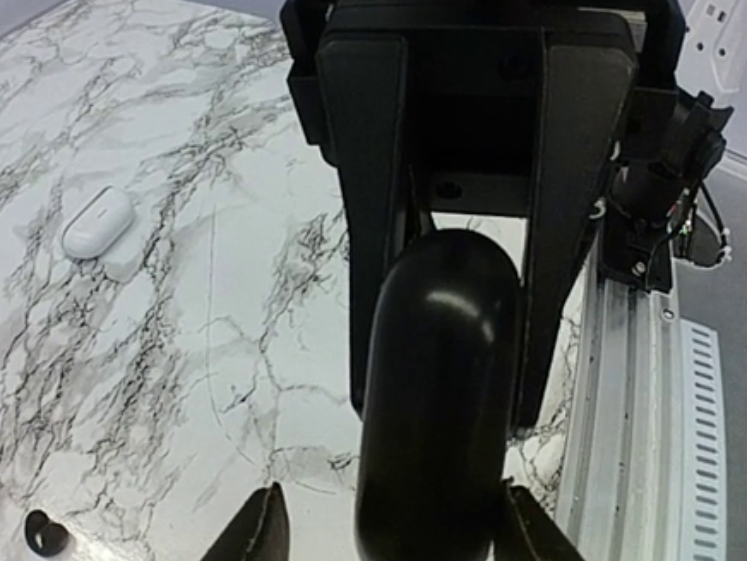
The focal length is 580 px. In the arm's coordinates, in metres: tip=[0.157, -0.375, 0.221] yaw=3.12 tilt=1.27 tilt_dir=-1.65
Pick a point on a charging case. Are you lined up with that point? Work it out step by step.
Charging case: pixel (434, 426)
Spot straight below the gripper: (389, 515)
Gap right in the image ≈ 0.003 m
Gap up in the image ≈ 0.007 m
Image right, in the arm's axes = (cos(yaw), sin(yaw)) = (cos(3.12), sin(3.12)) = (-1.000, 0.022)
Image up, in the arm's axes = (-sin(yaw), cos(yaw)) = (-0.022, -1.000)
Move = gap right × image right + gap up × image up = 0.003 × (-1.000, 0.022) + 0.007 × (-0.022, -1.000) = (-0.003, -0.007) m
Target = tip + move = (0.157, -0.375) + (-0.003, -0.007) = (0.154, -0.382) m
Length of the move = √((-0.003)² + (-0.007)²) = 0.008 m
Lined up (within 0.02 m)? 0.008 < 0.02, so yes
